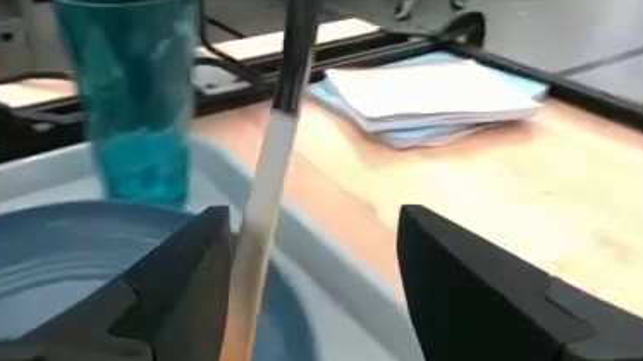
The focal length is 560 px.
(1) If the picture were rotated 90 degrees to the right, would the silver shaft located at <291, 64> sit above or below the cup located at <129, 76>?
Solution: below
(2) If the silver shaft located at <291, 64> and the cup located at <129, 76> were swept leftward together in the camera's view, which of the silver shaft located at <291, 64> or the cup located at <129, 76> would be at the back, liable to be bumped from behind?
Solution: the silver shaft
